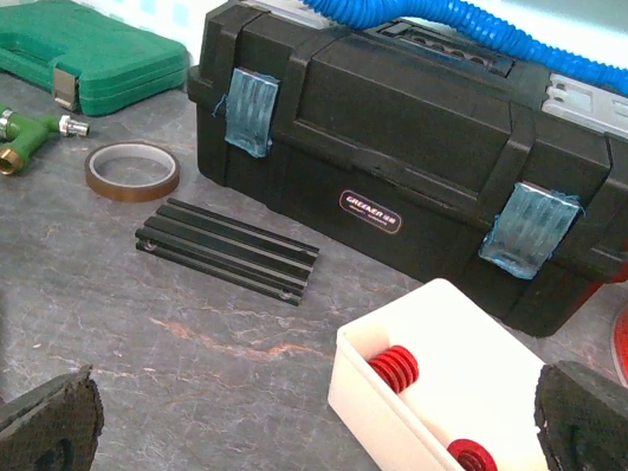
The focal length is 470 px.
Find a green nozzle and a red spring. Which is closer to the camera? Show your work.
Green nozzle: at (24, 134), depth ≈ 47.0 cm
Red spring: at (396, 366), depth ≈ 32.3 cm
Compare the depths: 32.3 < 47.0
Answer: red spring
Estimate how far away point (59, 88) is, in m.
0.550
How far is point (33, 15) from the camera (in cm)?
63.6
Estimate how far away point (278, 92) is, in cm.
39.9
